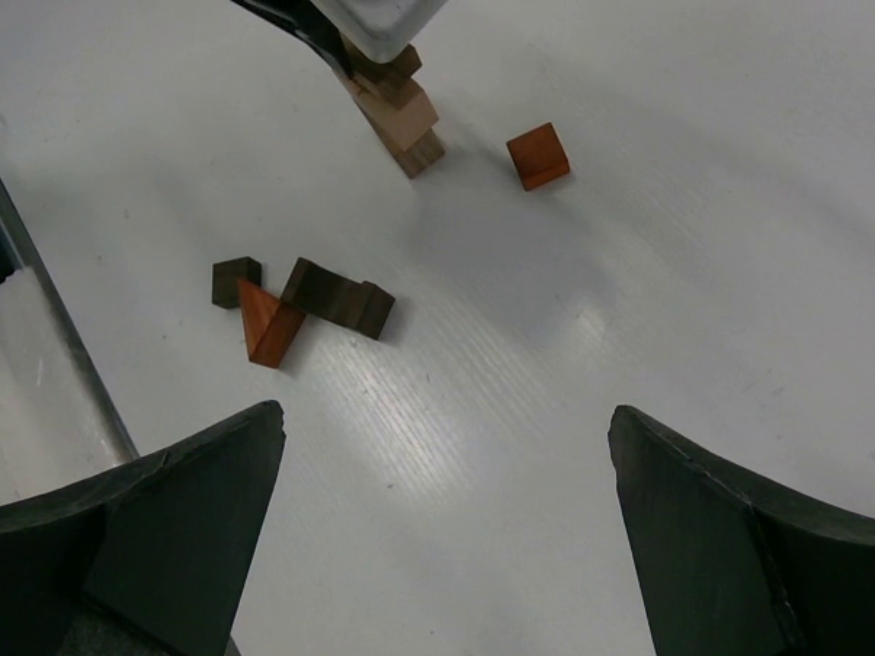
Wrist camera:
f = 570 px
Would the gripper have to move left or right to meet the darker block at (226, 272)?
Left
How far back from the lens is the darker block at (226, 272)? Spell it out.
Thirty-nine centimetres
